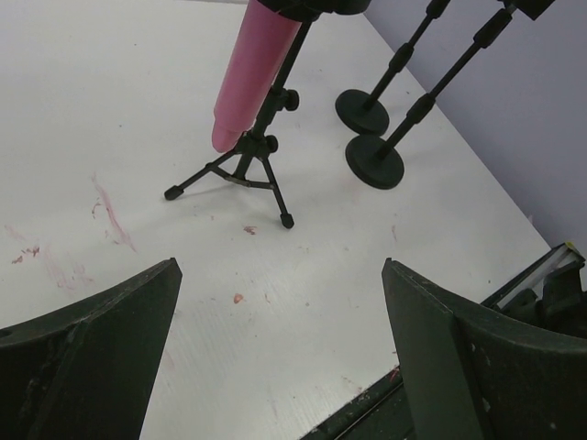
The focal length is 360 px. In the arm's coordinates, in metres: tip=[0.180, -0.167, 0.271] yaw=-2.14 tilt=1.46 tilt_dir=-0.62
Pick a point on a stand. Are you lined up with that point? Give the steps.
Stand: at (253, 146)
Spot straight below the gripper: (192, 378)
Gap right in the image ≈ 0.021 m
Gap up in the image ≈ 0.234 m
Image right, in the arm's axes = (cos(yaw), sin(yaw)) = (cos(-2.14), sin(-2.14)) = (-0.539, -0.842)
Image up, in the arm's axes = (-sin(yaw), cos(yaw)) = (0.842, -0.539)
Move = gap right · image right + gap up · image up = 0.021 · (-0.539, -0.842) + 0.234 · (0.842, -0.539) = (0.186, -0.144) m
Target = tip + move = (0.180, -0.167) + (0.186, -0.144) = (0.366, -0.311) m
Distance to move = √(0.186² + (-0.144)²) = 0.235 m
Lined up (within 0.02 m)? 0.235 ≥ 0.02, so no
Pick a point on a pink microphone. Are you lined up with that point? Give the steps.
Pink microphone: at (268, 34)
Spot straight below the gripper: (192, 378)
Gap right in the image ≈ -0.016 m, after correcting for the viewing angle (in raw pixels, the point is right of the landing spot)
Gap up in the image ≈ 0.142 m
Image right, in the arm's axes = (cos(yaw), sin(yaw)) = (cos(-2.14), sin(-2.14)) = (-0.539, -0.842)
Image up, in the arm's axes = (-sin(yaw), cos(yaw)) = (0.842, -0.539)
Move = gap right · image right + gap up · image up = -0.016 · (-0.539, -0.842) + 0.142 · (0.842, -0.539) = (0.128, -0.063) m
Target = tip + move = (0.180, -0.167) + (0.128, -0.063) = (0.308, -0.230) m
Distance to move = √(0.128² + (-0.063)²) = 0.143 m
Lined up (within 0.02 m)? 0.143 ≥ 0.02, so no
